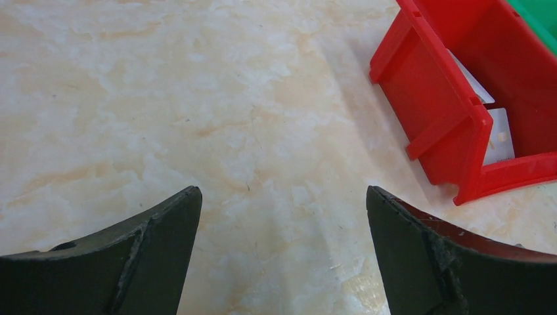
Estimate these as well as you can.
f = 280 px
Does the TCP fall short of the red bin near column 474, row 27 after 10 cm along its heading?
Yes.
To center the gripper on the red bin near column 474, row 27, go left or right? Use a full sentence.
To reach the red bin near column 474, row 27, the hand has to go right.
